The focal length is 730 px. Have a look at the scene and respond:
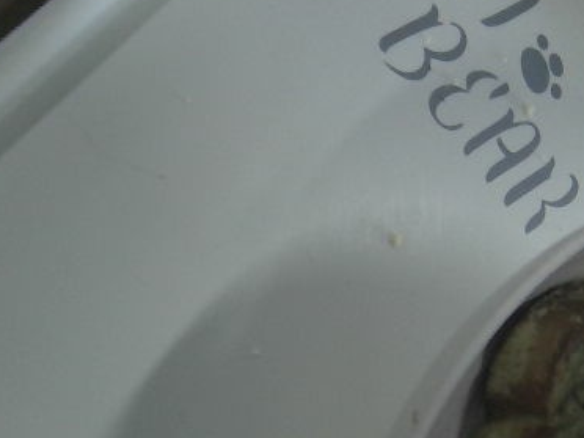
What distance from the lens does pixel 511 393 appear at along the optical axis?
17.0 cm

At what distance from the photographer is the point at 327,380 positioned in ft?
0.63

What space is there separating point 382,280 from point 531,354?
0.05 m

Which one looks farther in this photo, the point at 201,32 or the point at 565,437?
the point at 201,32

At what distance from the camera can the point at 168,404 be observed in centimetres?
16.9

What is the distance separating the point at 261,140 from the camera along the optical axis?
0.627ft

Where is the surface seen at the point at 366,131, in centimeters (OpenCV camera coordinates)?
(2.1, -2.5, 20.8)

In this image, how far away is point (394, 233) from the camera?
0.684 ft

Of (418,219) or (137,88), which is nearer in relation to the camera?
(137,88)

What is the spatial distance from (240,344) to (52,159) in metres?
0.06

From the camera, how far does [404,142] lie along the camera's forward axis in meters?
0.21

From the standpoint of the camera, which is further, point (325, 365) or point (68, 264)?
point (325, 365)

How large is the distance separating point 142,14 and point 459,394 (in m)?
0.12

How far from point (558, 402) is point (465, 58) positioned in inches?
4.44

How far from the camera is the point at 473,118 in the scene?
0.23 metres

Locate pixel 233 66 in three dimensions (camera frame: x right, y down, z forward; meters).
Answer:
(-0.015, -0.039, 0.190)

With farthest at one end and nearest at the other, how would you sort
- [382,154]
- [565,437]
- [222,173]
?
1. [382,154]
2. [222,173]
3. [565,437]

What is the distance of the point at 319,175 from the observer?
7.81 inches

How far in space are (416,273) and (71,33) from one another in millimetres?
112

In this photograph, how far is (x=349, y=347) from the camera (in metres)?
0.20

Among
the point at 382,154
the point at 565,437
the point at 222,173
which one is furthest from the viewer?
the point at 382,154

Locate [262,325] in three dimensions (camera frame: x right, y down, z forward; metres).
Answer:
(-0.007, 0.027, 0.184)
